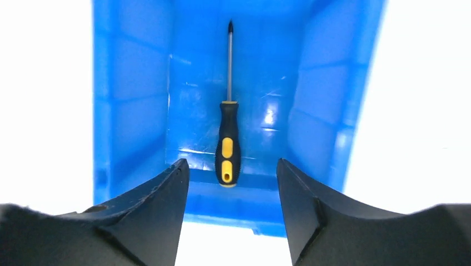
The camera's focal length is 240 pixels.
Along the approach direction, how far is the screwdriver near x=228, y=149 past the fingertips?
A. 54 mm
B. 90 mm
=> A
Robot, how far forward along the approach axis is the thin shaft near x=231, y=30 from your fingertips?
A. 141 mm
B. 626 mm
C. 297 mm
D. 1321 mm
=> A
